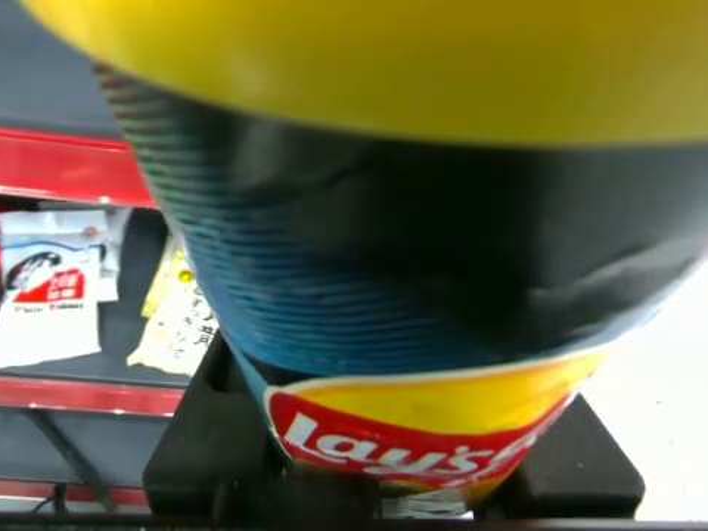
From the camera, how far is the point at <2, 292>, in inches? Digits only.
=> 24.2
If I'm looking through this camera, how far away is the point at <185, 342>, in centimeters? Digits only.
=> 62.8
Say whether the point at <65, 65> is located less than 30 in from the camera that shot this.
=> yes
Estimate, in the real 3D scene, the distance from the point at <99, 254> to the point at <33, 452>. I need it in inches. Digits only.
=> 20.8
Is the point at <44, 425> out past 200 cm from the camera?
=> no
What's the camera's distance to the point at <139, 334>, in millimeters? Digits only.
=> 645
